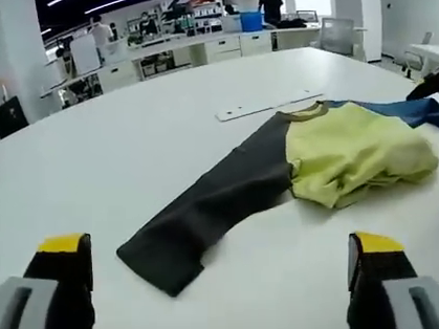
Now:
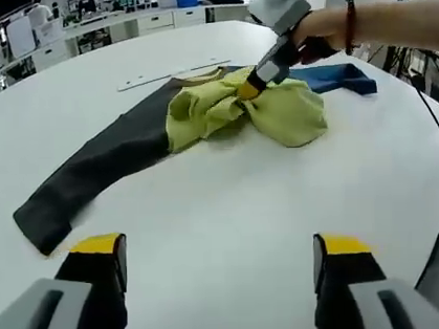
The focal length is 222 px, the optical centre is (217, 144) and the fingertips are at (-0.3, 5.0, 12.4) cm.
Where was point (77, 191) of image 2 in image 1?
[204, 229]
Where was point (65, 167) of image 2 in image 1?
[187, 203]
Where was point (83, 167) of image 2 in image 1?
[208, 204]
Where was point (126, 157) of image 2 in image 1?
[251, 196]
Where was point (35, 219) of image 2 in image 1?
[155, 258]
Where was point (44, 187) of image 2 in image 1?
[161, 223]
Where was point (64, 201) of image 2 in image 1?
[194, 240]
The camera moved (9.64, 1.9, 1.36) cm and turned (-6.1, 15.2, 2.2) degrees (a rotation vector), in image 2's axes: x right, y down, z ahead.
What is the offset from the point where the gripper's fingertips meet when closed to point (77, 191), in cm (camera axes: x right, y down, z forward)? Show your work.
Same point in image 1: (204, 229)
Lens distortion: too large to triangulate
Estimated depth ≈ 22.1 cm
Right of the camera ≈ -16.7 cm
Down from the camera ≈ 5.6 cm
From the fingertips = (right, down, depth) - fingertips = (-16.7, 5.6, 22.1) - (-0.3, 5.0, 12.4) = (-16.4, 0.6, 9.7) cm
Between the fingers? no
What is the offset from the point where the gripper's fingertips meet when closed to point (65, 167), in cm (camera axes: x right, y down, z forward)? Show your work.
Same point in image 1: (187, 203)
Lens distortion: too large to triangulate
Estimated depth ≈ 23.8 cm
Right of the camera ≈ -19.8 cm
Down from the camera ≈ 3.0 cm
From the fingertips = (right, down, depth) - fingertips = (-19.8, 3.0, 23.8) - (-0.3, 5.0, 12.4) = (-19.5, -2.0, 11.4) cm
Between the fingers? no
